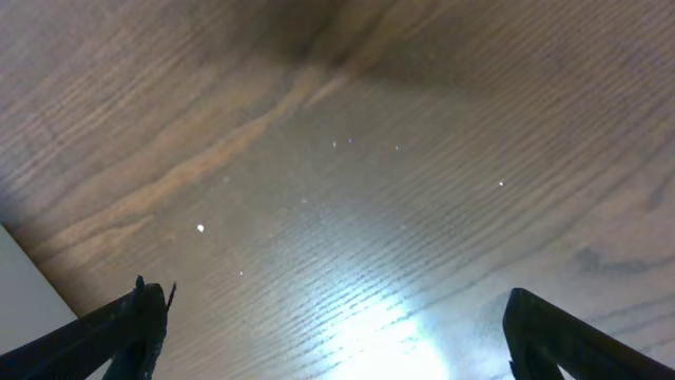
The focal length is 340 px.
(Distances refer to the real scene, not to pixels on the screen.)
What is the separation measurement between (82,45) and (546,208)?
34.2 centimetres

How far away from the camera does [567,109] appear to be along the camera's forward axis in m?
0.217

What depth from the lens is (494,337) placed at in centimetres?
24.1

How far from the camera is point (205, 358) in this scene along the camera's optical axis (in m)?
0.263

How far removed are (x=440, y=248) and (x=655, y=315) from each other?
15.0 cm

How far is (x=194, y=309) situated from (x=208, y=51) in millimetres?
189

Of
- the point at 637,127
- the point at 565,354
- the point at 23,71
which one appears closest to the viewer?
the point at 565,354

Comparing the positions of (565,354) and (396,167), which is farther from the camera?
(396,167)

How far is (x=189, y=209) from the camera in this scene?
0.250 metres

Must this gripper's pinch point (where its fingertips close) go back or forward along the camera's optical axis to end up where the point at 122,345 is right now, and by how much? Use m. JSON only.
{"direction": "back", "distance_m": 0.017}

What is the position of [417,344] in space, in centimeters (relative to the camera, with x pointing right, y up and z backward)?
(6.0, -11.3, -24.6)

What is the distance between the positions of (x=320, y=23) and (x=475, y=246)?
182 mm

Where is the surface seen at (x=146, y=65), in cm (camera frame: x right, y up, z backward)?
(-13.3, 8.6, -24.0)

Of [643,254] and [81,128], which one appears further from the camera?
[81,128]

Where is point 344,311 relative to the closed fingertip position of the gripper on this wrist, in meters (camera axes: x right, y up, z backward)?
(0.007, -0.055, -0.153)

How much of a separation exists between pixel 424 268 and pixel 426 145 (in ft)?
0.281

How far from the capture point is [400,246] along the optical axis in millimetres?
239

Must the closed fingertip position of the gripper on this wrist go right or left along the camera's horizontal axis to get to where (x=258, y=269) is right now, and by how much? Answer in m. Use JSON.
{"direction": "left", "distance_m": 0.055}

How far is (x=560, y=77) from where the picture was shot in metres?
0.215

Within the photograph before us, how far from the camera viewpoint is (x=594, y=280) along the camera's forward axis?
22.9 centimetres

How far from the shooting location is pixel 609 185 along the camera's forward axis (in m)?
0.221

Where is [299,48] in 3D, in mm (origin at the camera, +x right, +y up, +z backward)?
(-24, 94, -228)

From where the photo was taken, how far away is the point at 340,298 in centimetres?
24.7

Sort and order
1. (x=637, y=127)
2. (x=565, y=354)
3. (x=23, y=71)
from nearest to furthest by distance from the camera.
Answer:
(x=565, y=354)
(x=637, y=127)
(x=23, y=71)

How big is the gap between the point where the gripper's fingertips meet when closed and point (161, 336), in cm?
4.9

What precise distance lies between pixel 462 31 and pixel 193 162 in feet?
0.663
